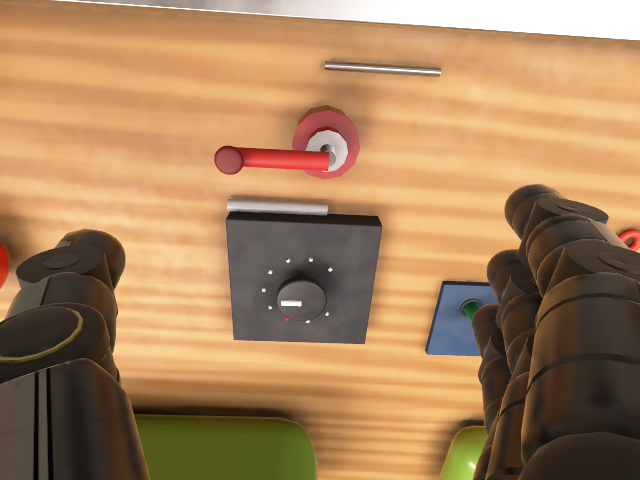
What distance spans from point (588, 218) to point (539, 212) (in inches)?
0.53

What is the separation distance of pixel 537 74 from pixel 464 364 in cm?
45.6

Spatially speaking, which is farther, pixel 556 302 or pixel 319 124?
pixel 319 124

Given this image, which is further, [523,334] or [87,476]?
[523,334]

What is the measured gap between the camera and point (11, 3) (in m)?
0.371

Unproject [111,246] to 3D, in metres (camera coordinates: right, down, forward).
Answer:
(-0.085, 0.003, 0.145)

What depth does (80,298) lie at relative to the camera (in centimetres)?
10.7

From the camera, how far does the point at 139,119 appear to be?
425mm

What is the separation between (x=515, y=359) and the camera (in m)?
0.111

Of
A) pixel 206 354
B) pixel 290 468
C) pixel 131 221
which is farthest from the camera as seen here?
pixel 206 354

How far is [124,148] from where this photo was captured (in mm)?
440

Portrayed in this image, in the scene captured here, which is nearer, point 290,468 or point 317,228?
point 317,228

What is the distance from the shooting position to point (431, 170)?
46.0cm

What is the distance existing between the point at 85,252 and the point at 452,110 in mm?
417

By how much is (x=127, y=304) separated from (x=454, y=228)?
499mm

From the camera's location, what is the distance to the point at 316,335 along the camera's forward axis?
536 millimetres

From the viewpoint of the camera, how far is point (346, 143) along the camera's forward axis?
393 millimetres

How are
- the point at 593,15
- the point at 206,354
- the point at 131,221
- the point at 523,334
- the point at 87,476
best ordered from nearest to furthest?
the point at 87,476 → the point at 523,334 → the point at 593,15 → the point at 131,221 → the point at 206,354

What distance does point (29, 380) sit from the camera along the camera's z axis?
0.076m

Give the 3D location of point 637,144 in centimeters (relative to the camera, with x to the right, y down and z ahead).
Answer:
(40.1, -12.1, 45.0)

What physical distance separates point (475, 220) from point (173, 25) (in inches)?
17.26

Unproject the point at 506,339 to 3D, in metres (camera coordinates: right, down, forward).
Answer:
(0.063, 0.034, 0.121)

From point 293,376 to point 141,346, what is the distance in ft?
0.844
